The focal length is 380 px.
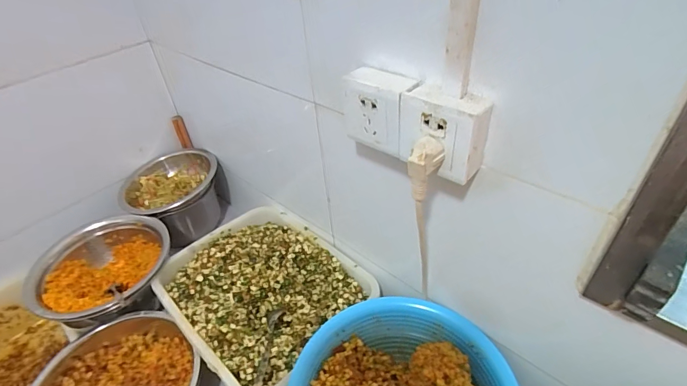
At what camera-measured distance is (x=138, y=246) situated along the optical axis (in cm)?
88.2

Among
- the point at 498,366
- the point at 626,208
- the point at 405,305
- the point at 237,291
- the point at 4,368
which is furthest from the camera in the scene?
the point at 4,368

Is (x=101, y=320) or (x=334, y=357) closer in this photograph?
(x=334, y=357)

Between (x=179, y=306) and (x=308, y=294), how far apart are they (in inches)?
9.43

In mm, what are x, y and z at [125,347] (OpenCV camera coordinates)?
(-416, 295, 716)

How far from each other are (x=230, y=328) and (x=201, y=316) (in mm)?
82

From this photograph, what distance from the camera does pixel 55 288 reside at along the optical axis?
2.507 ft

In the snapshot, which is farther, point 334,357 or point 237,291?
point 237,291

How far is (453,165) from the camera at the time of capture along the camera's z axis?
39.8 cm

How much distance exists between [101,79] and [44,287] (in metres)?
0.492

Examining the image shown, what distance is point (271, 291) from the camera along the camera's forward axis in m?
0.722

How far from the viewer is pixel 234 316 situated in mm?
644

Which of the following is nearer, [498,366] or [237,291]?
[498,366]

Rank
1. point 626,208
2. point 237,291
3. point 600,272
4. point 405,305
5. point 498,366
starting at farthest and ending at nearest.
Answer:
point 237,291 > point 405,305 > point 498,366 > point 600,272 > point 626,208

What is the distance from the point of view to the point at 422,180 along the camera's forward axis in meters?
0.402

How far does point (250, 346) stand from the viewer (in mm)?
604

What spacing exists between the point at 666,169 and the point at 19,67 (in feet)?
3.414

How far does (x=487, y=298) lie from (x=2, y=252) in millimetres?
1047

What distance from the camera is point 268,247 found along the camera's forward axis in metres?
0.789

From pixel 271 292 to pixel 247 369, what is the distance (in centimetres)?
15.5

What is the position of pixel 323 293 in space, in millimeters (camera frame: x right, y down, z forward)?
(-40, 203, 754)

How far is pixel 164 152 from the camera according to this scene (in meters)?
1.059

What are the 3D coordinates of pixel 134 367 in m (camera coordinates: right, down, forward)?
(-0.383, 0.321, 0.688)
